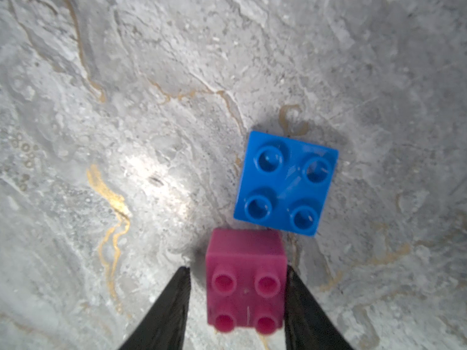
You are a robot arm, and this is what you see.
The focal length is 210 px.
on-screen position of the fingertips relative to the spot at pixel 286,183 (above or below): below
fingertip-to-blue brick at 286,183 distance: 0.048 m
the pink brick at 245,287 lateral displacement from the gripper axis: right: 0.003 m
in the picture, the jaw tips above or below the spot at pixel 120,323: above
